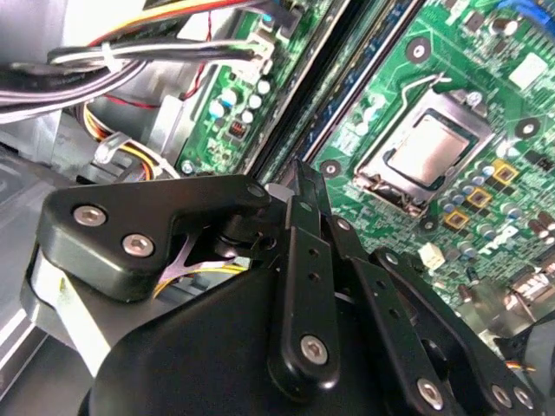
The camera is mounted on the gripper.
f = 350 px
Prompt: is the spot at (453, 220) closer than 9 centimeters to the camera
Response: no

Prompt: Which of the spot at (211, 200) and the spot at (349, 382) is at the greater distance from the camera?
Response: Probably the spot at (211, 200).

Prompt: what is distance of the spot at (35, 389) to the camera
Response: Looks like 17.6 centimeters.

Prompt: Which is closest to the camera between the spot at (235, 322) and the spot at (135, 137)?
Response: The spot at (235, 322) is nearer the lens.

